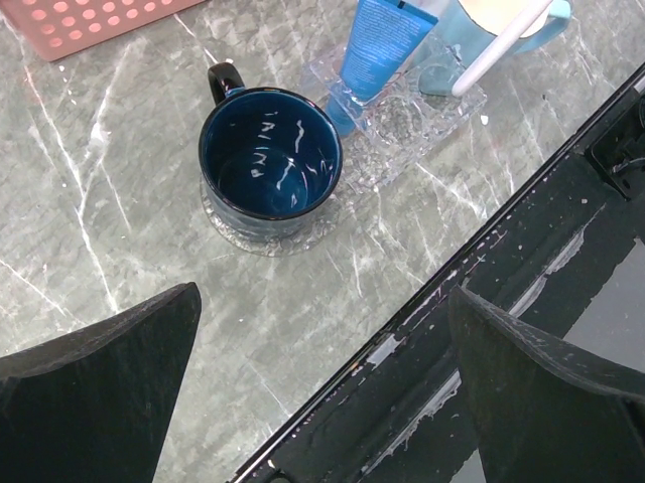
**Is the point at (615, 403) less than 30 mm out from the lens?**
Nope

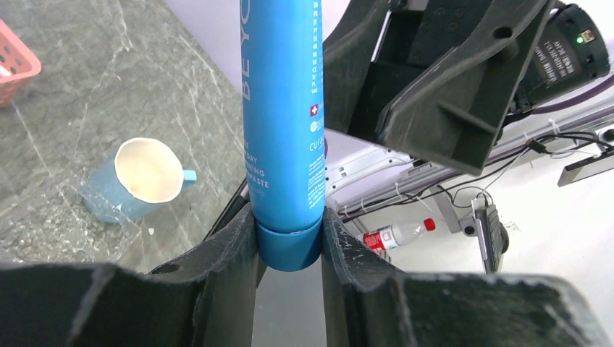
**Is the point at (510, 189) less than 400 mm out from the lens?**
Nope

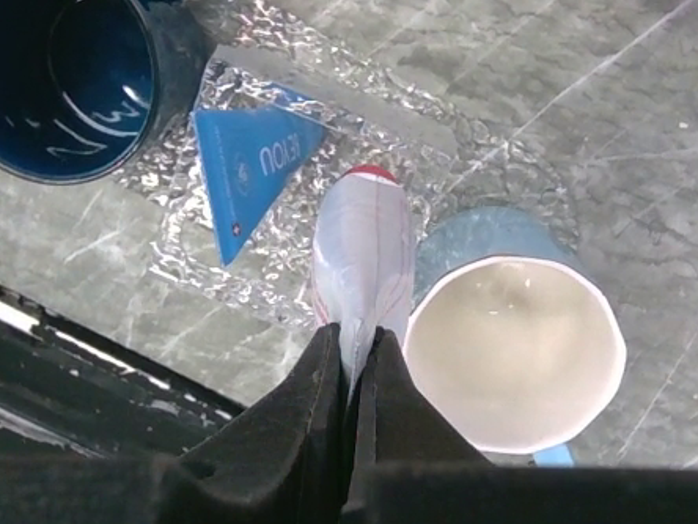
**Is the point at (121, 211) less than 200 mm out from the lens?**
Nope

